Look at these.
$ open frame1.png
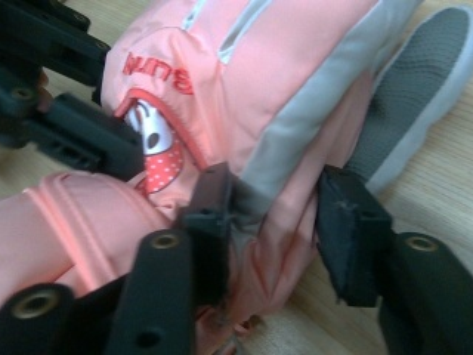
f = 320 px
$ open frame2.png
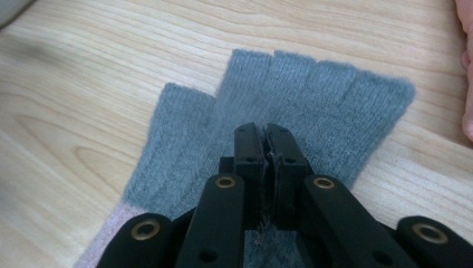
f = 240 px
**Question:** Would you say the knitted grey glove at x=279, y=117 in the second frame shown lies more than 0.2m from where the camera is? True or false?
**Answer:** False.

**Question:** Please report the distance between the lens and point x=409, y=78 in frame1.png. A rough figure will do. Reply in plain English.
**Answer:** The depth of point x=409, y=78 in frame1.png is 0.11m.

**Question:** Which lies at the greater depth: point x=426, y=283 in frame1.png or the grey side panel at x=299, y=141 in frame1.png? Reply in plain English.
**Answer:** Between point x=426, y=283 in frame1.png and the grey side panel at x=299, y=141 in frame1.png, the greater distance from the camera belongs to the grey side panel at x=299, y=141 in frame1.png.

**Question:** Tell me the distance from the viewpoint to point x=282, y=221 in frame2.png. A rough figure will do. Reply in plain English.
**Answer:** Along the camera's viewing axis, point x=282, y=221 in frame2.png is 0.07m out.

